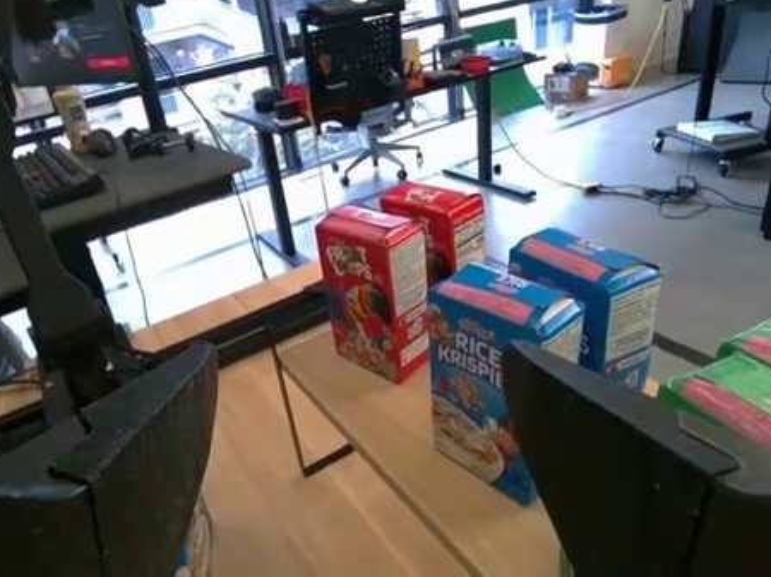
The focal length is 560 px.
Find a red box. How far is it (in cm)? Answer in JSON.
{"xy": [369, 242], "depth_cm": 39.0}
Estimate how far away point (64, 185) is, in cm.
105.9
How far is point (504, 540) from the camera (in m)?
0.303
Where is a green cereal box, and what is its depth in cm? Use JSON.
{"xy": [739, 394], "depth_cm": 20.5}
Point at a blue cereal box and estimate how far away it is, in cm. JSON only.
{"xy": [492, 309], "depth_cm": 28.5}
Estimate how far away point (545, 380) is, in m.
0.088
